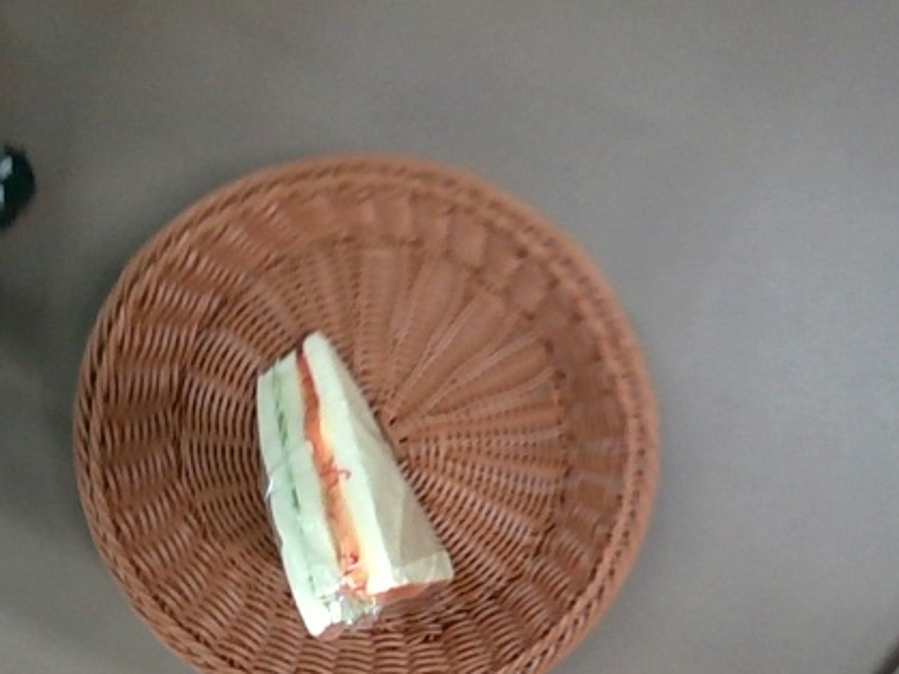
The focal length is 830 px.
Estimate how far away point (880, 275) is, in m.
0.445
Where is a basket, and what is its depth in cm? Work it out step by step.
Pixel: (518, 361)
Edges: (74, 441), (655, 441)
Size in pixels = 655 - 74 = 581 px
Actual size ≈ 29.6 cm
Distance from the camera = focal length * actual size / size in pixels = 830 * 29.6 / 581 = 42.3 cm
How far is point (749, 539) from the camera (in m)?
0.478
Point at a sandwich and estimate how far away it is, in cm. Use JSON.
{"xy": [340, 488], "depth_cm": 38.7}
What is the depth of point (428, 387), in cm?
45.1
